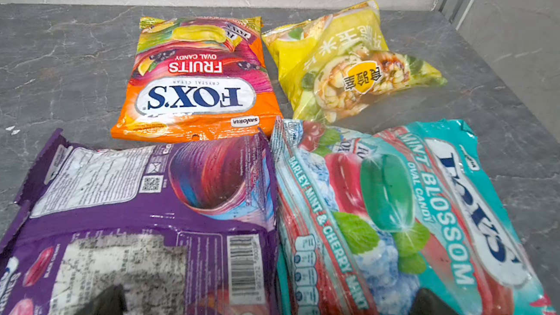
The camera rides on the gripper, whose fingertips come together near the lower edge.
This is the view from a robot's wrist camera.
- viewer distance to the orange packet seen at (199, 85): 242 millimeters
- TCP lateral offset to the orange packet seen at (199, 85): 62 millimeters left
